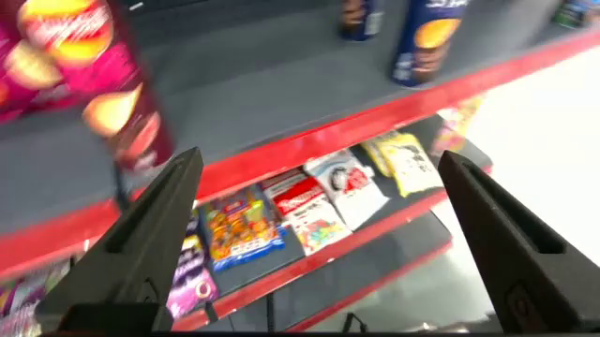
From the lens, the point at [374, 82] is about 0.43 m away.
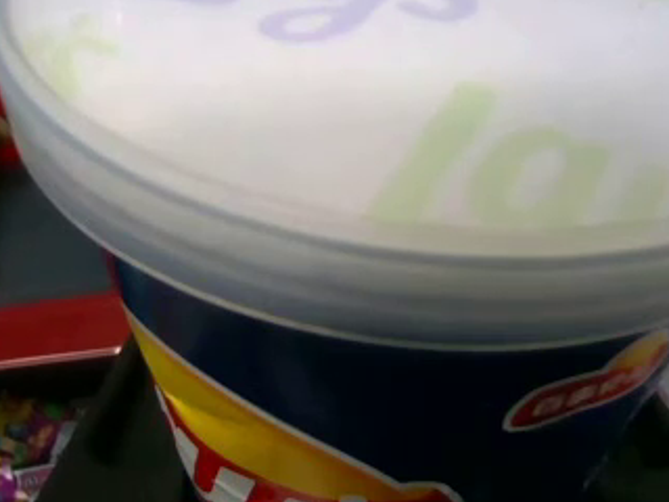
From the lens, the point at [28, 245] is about 0.45 m away.
